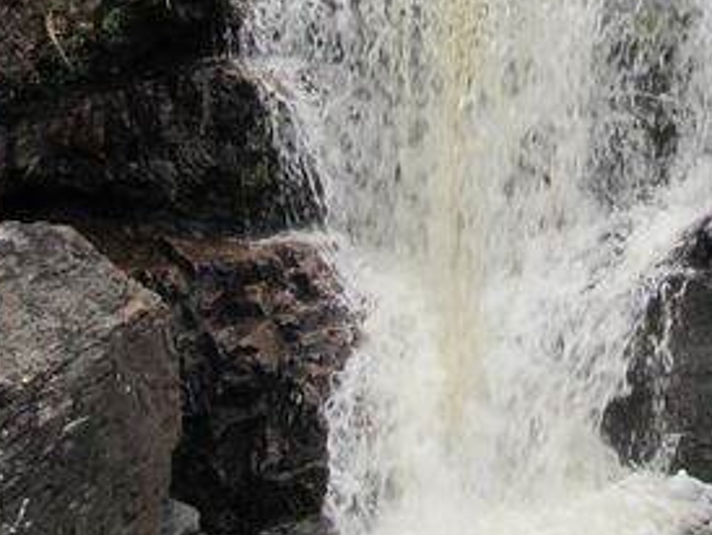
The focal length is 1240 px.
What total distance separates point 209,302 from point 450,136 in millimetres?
2743

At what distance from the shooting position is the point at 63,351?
5.96m

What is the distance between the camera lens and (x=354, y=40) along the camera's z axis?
12.2 m

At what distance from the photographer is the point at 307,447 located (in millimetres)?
10898

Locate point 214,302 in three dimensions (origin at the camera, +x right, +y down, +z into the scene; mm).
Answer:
(-1243, 299, 11426)

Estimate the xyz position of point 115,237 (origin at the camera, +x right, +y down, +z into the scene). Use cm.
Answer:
(-223, -30, 1209)

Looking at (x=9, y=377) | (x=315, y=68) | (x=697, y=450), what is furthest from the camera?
(x=315, y=68)

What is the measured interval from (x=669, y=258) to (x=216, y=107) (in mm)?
4518

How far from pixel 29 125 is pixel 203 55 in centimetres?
188

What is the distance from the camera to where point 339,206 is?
1212 cm

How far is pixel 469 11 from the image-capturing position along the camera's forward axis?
1189cm

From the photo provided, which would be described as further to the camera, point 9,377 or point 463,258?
point 463,258

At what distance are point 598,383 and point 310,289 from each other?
8.95 feet

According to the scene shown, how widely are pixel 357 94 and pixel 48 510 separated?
7.13 meters

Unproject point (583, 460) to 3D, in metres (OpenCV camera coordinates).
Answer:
(1.94, 1.65, 10.57)

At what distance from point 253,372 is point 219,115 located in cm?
256

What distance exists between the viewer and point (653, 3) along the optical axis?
37.8 ft

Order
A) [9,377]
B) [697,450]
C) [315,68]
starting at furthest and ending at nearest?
[315,68], [697,450], [9,377]

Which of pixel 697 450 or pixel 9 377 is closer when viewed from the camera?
pixel 9 377

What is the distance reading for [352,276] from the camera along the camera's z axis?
1175cm

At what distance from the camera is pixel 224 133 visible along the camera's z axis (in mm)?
11988

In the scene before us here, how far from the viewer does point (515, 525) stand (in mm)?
9866
